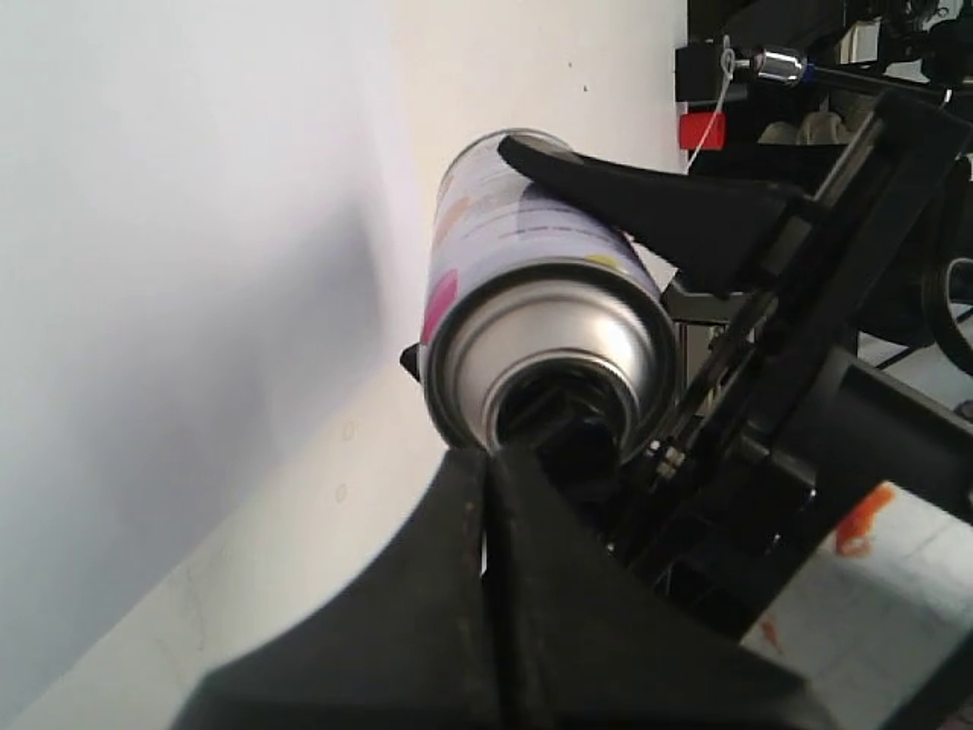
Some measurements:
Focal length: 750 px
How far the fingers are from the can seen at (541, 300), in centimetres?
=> 5.0 centimetres
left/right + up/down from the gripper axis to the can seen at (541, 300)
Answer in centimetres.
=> 1.0 centimetres to the right, 2.5 centimetres up
